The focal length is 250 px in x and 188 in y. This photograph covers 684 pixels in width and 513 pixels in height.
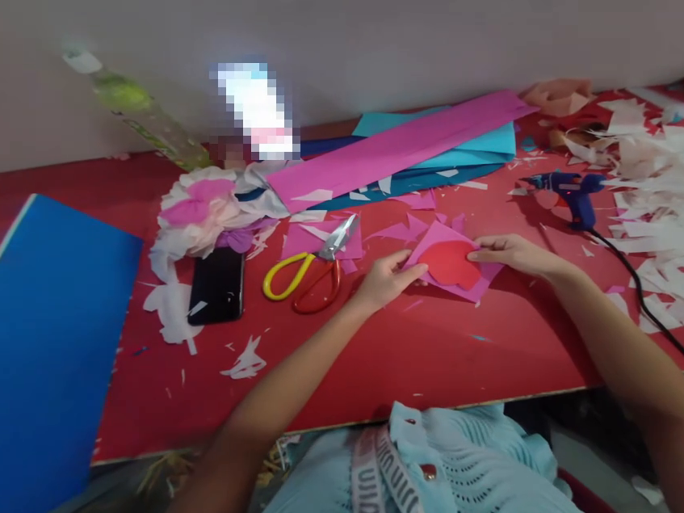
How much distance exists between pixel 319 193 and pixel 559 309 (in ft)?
1.380

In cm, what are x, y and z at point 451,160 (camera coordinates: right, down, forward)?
(19.2, -22.2, 41.9)

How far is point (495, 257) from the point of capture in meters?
0.295

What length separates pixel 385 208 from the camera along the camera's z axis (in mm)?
414

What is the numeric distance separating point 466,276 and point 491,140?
0.327 meters

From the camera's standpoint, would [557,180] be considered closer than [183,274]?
Yes

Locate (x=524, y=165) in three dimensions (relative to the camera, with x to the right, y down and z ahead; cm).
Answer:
(32.6, -21.7, 41.5)

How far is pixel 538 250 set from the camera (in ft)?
0.918

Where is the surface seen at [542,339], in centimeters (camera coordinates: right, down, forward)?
(25.3, 13.9, 29.2)

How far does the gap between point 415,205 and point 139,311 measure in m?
0.464

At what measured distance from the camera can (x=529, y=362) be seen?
28.8cm

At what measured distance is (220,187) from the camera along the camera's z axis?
442mm

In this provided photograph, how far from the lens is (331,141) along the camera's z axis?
453mm

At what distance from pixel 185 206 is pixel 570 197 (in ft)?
1.871

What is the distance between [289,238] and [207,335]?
0.693ft

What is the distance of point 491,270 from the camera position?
321mm

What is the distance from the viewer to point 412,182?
0.425 meters

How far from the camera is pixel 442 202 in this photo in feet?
1.323

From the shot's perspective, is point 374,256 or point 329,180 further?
point 329,180

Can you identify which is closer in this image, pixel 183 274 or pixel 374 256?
pixel 374 256

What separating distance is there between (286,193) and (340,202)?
0.093 meters
